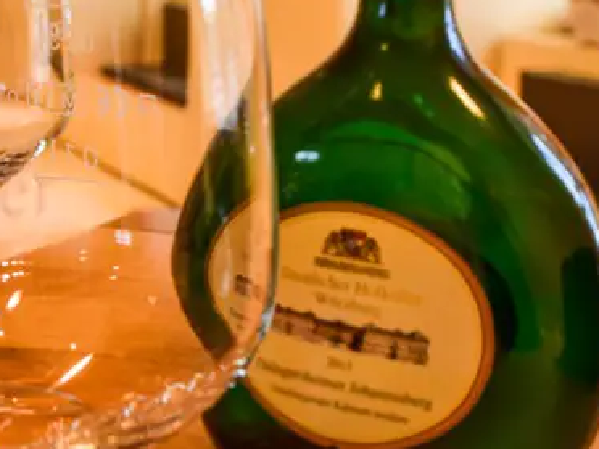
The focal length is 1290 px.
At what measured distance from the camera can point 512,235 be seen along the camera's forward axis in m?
0.45

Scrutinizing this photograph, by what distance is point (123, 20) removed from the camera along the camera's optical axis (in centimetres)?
30

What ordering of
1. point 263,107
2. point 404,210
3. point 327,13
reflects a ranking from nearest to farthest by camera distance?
point 263,107 < point 404,210 < point 327,13

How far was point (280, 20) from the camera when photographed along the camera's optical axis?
340cm

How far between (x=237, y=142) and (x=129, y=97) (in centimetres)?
3

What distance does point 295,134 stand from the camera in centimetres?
47

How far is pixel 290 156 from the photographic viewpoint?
47 centimetres

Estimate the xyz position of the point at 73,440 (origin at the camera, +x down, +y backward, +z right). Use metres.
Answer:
(0.05, -0.28, -0.05)

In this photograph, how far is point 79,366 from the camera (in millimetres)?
319

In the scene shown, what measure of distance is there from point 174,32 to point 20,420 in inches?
3.8

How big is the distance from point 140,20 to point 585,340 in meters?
0.23

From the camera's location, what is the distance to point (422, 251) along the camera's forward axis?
1.48 feet

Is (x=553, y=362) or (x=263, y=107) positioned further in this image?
(x=553, y=362)

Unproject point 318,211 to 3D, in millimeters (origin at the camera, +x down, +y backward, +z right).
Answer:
(-5, -461, 7)

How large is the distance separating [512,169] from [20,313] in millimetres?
193

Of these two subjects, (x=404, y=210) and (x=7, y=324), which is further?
(x=404, y=210)

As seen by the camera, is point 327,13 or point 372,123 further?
point 327,13

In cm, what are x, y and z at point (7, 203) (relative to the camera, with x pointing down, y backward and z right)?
(-1, -33, -7)

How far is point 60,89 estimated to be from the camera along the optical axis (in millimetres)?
312

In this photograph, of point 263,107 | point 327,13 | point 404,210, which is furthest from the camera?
point 327,13

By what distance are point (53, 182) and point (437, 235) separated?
0.56ft

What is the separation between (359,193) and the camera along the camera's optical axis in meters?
0.46

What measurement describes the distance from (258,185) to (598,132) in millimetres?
2738
